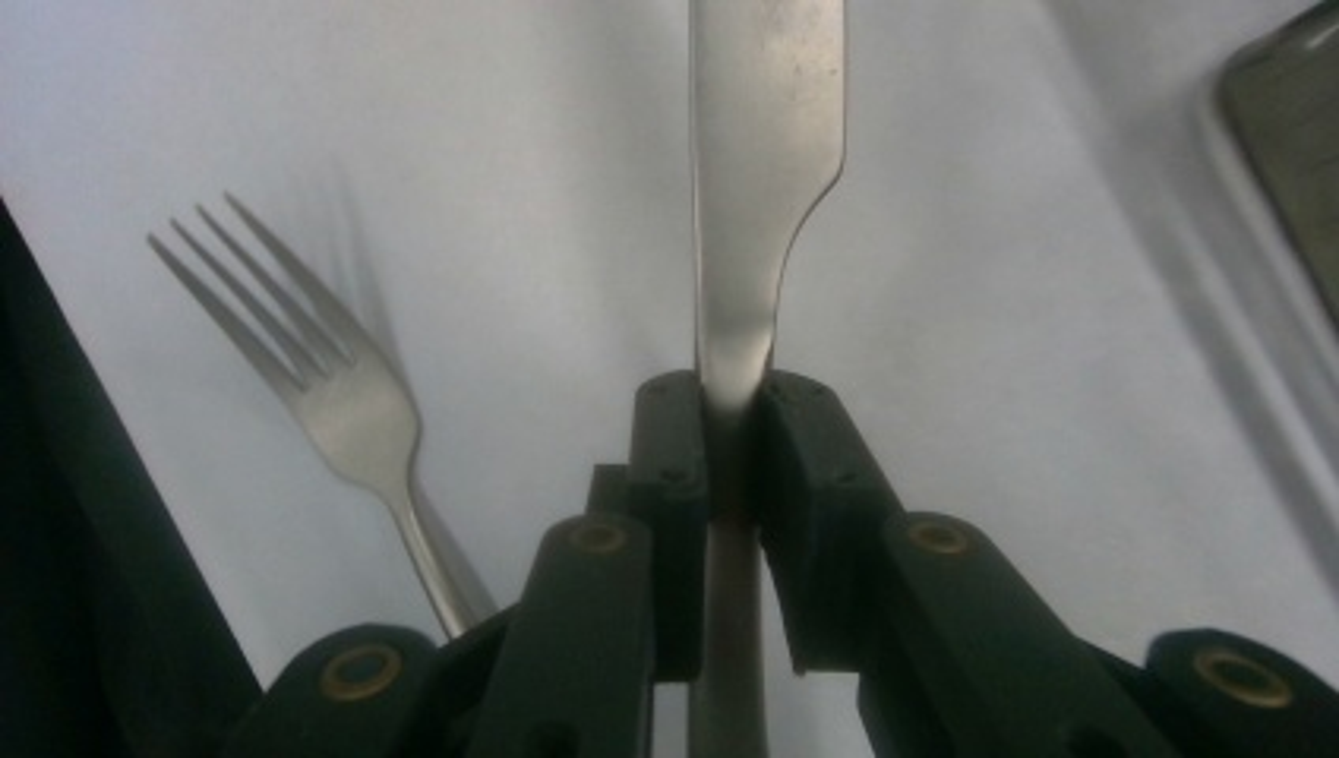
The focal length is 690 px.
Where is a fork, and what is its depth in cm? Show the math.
Location: (342, 390)
Edges: (306, 434), (389, 370)
Size in the image = √((389 - 306)² + (434 - 370)²) = 105 px
Real size ≈ 2.3 cm
Depth = focal length · real size / size in the image = 690 · 2.3 / 105 = 15.1 cm
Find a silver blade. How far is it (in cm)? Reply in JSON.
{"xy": [768, 42], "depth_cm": 7.9}
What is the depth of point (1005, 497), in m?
0.149
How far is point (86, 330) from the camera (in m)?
0.151
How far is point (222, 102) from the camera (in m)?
0.151
